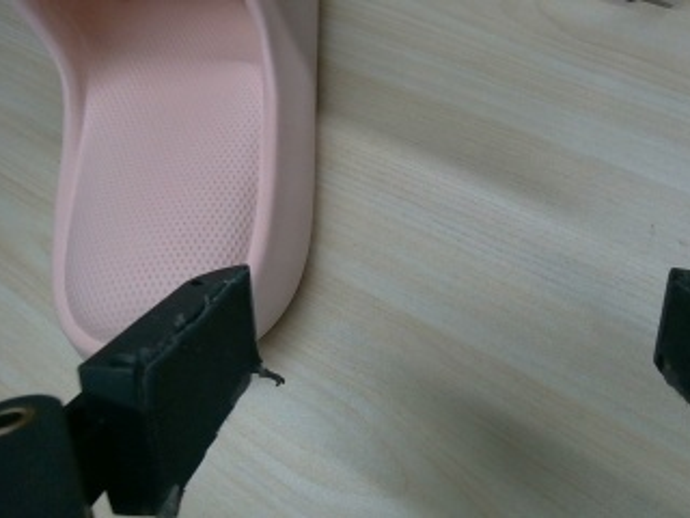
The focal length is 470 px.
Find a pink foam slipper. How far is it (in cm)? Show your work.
Location: (186, 178)
Edge pixels: (61, 178), (313, 178)
Apparent span = 313 - 61 = 252 px
Actual span ~ 8.9 cm
Depth = focal length * actual span / apparent span = 470 * 8.9 / 252 = 16.6 cm
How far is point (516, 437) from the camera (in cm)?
14.4
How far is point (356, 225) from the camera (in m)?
0.174
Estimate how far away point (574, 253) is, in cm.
16.0
